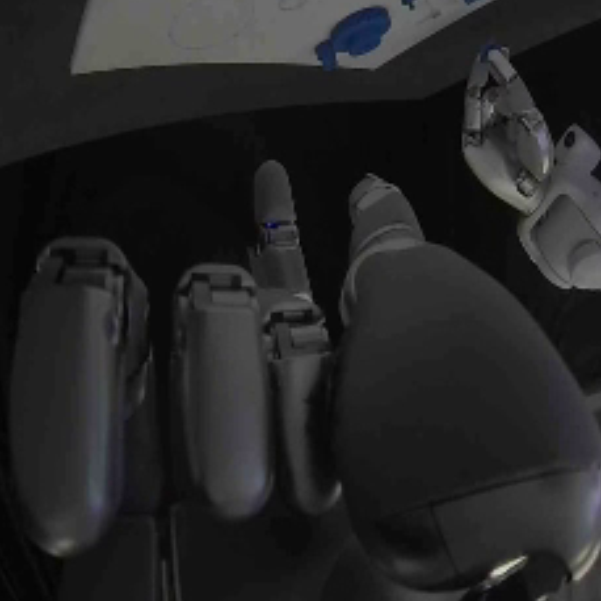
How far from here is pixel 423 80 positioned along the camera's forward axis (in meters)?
0.583

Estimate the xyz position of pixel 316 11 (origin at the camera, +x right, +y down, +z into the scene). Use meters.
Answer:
(0.008, -0.187, 0.247)

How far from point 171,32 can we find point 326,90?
1.026 ft

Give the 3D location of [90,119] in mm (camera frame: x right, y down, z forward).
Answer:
(-193, -124, 273)

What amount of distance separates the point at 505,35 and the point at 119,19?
0.567m

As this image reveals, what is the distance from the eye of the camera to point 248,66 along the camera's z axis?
12.41 inches

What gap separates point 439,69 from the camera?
0.547 metres

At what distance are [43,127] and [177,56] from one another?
13.0cm

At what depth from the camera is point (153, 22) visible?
0.189 meters

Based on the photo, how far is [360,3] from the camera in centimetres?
25.4

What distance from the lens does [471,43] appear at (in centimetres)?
45.0

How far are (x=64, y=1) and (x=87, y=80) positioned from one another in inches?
3.23

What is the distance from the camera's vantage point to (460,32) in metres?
0.399

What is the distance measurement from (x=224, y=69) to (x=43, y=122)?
167mm

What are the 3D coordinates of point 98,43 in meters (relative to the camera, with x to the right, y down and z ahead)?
(-0.134, -0.126, 0.183)

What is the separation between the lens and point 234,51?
0.270 m

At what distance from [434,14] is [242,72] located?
213 millimetres

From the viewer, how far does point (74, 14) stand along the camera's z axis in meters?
0.157
